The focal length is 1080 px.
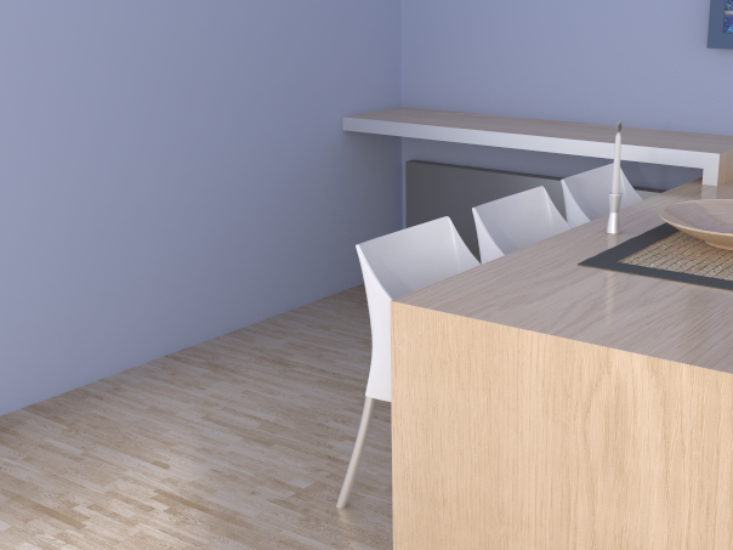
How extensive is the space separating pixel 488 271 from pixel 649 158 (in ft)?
5.00

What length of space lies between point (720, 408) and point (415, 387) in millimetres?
787

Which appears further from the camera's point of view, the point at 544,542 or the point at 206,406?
the point at 206,406

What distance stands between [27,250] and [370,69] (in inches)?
79.2

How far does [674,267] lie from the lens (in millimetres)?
2905

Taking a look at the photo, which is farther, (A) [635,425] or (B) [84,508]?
(B) [84,508]

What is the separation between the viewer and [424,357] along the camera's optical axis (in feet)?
8.65

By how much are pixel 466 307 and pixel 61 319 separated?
6.40 ft

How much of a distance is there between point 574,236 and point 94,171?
1809mm

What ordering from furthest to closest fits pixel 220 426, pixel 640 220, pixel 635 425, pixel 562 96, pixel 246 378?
1. pixel 562 96
2. pixel 246 378
3. pixel 220 426
4. pixel 640 220
5. pixel 635 425

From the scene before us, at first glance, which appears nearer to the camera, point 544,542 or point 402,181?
point 544,542

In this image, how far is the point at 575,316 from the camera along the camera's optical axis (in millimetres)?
2518

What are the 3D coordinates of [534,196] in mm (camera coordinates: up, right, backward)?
(269, 573, -3651)

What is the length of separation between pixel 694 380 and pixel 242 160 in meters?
2.78

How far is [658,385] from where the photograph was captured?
225 cm

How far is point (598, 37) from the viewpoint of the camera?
467cm

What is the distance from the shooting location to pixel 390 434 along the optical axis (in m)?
3.63

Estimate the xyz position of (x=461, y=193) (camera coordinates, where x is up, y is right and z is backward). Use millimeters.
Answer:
(393, 462, -5203)

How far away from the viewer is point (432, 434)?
8.77 ft

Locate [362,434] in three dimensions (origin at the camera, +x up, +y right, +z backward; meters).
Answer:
(-0.45, -0.01, -3.04)

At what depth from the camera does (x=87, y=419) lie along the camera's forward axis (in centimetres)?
381

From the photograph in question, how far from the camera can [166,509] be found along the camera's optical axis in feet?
10.3

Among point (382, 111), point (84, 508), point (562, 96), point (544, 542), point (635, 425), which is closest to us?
point (635, 425)
